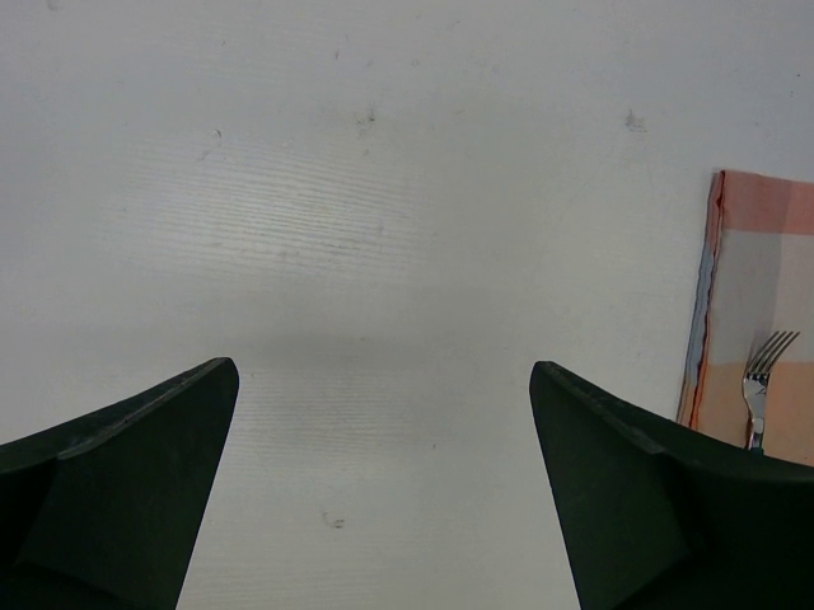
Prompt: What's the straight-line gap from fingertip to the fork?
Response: 15.2 in

